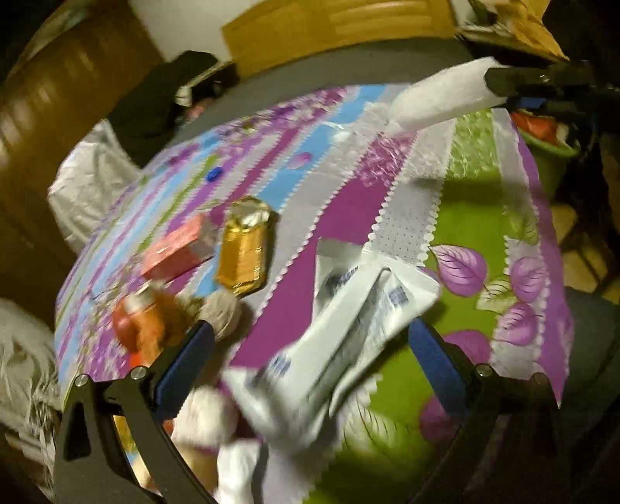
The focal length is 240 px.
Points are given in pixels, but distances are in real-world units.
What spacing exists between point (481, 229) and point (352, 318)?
12.3cm

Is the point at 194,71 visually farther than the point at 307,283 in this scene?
Yes

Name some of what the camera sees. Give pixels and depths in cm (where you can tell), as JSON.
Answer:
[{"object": "pink carton", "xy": [178, 248], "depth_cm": 23.5}, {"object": "gold wrapped box", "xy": [244, 252], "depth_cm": 21.9}, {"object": "grey paper ball", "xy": [221, 310], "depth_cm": 17.5}, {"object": "colourful tablecloth", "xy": [349, 209], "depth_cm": 21.1}, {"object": "orange packet", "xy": [143, 318]}]

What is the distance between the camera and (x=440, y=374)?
71 mm

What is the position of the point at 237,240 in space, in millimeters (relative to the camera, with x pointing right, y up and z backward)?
(-75, 16, -227)

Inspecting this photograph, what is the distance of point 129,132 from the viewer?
3.665 ft

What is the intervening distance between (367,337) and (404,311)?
1.06 inches

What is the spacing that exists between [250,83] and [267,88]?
48.9 cm

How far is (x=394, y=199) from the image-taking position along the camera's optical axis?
19.8cm

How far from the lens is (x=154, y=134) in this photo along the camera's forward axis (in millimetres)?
1204

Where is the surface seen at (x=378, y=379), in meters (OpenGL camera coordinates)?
(0.039, -0.073, -0.124)

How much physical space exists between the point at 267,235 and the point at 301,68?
0.98m

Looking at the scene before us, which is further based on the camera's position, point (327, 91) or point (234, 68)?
point (234, 68)

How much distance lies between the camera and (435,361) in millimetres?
76

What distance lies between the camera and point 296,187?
0.856 feet

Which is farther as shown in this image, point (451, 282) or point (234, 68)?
point (234, 68)

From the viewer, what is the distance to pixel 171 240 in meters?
0.25

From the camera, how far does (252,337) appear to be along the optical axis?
0.564 feet
